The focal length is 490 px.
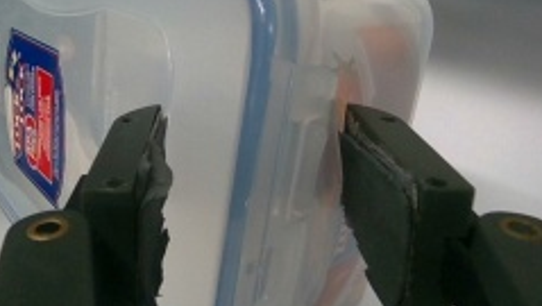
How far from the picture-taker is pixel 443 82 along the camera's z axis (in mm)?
204

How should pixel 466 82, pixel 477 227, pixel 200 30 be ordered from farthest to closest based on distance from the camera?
pixel 466 82 → pixel 200 30 → pixel 477 227

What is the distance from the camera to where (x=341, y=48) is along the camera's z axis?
0.09 m

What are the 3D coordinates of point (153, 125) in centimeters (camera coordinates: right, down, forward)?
(-2.1, -0.5, 8.7)

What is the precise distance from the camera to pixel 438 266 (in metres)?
0.08

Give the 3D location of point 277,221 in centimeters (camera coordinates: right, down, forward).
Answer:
(0.1, 1.2, 9.2)

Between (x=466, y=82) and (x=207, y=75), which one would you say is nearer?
(x=207, y=75)

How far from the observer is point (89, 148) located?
155 millimetres

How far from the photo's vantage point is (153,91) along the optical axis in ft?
0.37

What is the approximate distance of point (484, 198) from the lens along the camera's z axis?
0.18 meters

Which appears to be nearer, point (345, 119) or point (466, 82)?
point (345, 119)

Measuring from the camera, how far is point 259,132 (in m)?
0.08

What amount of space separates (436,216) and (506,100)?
13.3 cm

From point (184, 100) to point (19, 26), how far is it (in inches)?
4.91

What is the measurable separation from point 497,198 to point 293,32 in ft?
0.41

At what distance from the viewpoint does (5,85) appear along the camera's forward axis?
0.20 m

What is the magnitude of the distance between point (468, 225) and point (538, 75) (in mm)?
136

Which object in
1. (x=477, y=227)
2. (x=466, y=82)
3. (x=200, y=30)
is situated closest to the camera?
(x=477, y=227)

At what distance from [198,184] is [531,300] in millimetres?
55

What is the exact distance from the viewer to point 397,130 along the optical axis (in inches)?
3.55

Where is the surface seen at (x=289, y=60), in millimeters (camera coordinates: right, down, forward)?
(3, -15, 81)
